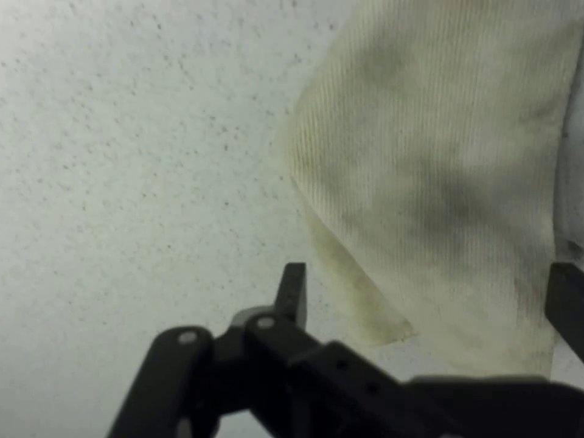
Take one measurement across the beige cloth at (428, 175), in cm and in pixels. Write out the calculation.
True size ≈ 13.6 cm
Edge pixels: (286, 160), (554, 190)
Size in pixels = √((554 - 286)² + (190 - 160)²) = 270 px
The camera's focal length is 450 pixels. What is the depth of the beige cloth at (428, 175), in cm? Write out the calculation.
Distance = focal length × true size / size in pixels = 450 × 13.6 / 270 = 22.7 cm
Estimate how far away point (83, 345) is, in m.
0.357
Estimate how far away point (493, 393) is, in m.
0.093
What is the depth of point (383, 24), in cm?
19.3
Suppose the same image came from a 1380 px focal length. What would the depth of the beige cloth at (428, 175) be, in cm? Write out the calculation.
Distance = focal length × true size / size in pixels = 1380 × 13.6 / 270 = 69.5 cm
